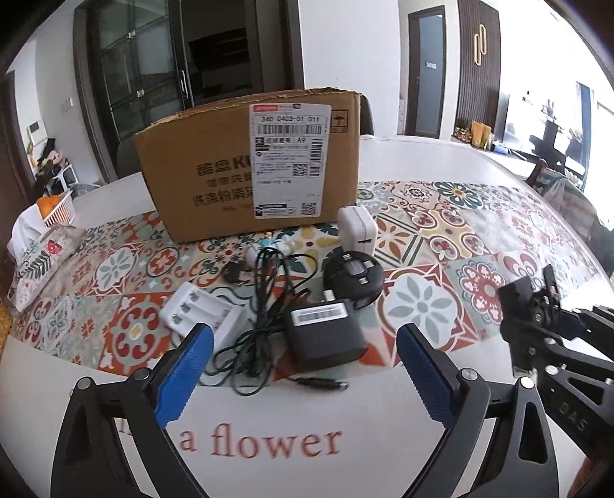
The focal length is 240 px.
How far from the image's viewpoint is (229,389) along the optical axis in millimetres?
152

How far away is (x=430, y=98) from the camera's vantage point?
8.454 ft

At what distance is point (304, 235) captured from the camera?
273 millimetres

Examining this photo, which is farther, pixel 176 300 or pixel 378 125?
pixel 378 125

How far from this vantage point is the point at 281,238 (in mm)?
248

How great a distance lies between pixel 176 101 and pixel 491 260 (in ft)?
5.729

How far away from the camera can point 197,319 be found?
0.621 ft

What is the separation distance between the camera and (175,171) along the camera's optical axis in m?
0.203

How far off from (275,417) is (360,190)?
12.51 inches

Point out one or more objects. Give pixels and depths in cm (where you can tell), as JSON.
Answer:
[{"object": "tangled black cable", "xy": [261, 307]}, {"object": "cardboard box", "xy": [250, 169], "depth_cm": 21.6}, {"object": "white plug cube", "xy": [357, 230], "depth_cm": 20.6}, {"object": "black power adapter", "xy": [324, 335], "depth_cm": 15.0}, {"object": "white battery charger", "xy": [200, 312], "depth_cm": 19.4}, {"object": "patterned pouch", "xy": [38, 261]}]

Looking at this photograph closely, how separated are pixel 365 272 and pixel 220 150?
0.174 meters

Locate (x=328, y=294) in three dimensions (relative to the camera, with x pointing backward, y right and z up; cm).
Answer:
(-18.4, 1.9, -2.7)

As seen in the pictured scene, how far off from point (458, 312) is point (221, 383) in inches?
8.38

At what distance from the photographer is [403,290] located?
0.207m

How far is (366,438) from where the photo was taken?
0.397ft

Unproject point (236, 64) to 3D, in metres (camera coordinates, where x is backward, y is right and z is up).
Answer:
(-2.305, -0.927, 2.698)

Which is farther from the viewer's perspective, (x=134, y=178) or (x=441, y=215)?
(x=134, y=178)

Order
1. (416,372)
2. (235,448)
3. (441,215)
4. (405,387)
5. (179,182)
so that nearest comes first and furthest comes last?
1. (416,372)
2. (235,448)
3. (405,387)
4. (179,182)
5. (441,215)
